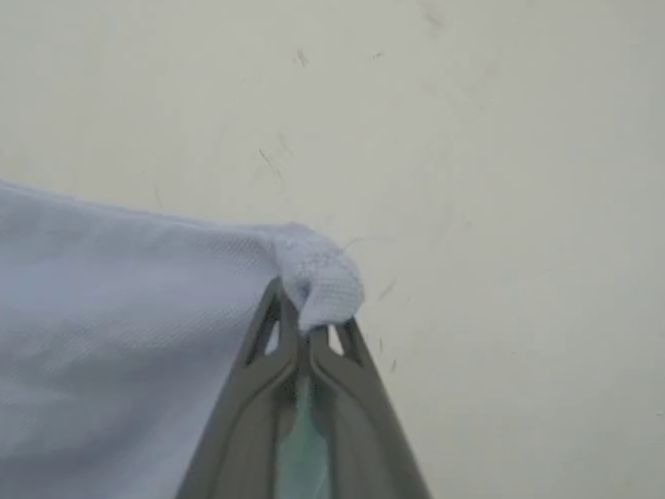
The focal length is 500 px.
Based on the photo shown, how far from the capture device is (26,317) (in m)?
0.152

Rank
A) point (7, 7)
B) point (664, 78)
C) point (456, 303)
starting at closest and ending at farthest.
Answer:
point (664, 78)
point (456, 303)
point (7, 7)

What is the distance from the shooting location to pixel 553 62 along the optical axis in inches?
12.63

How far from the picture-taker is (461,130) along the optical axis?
0.354 m

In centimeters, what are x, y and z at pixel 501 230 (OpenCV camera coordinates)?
(11.9, -1.4, 35.8)

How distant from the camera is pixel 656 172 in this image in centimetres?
31.1

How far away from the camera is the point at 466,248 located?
37.2 centimetres

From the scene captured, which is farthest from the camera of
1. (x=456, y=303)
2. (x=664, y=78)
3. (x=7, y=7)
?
(x=7, y=7)

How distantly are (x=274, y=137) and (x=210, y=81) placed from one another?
3.22 inches

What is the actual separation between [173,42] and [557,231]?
361 mm

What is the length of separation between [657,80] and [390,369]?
284mm

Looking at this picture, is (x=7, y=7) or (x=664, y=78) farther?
(x=7, y=7)

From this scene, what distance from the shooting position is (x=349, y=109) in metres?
0.387

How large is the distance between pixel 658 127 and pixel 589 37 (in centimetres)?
6.9

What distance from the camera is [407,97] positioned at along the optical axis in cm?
36.6

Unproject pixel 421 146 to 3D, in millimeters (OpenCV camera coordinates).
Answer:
(66, -77, 369)

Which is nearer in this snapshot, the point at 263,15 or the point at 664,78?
the point at 664,78

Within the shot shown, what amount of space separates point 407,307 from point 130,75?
0.342m

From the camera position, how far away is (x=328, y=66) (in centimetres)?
38.8

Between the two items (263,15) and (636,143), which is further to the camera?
(263,15)

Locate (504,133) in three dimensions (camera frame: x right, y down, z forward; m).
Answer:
(0.117, -0.080, 0.342)

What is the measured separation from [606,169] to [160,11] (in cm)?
39.0

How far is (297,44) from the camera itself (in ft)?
1.293
